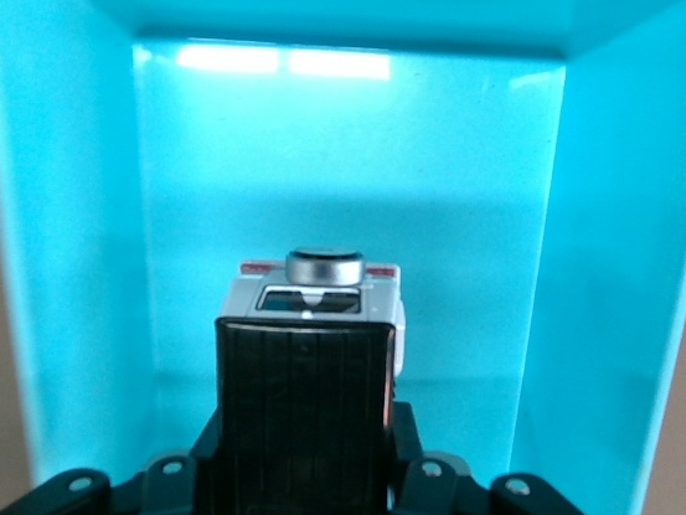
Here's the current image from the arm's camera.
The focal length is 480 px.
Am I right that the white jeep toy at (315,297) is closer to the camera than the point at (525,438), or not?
yes
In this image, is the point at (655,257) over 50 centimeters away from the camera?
no
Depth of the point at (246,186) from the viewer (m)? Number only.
0.254
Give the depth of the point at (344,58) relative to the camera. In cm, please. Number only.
24.0
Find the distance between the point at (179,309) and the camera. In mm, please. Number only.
267
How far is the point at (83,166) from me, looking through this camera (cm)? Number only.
19.2
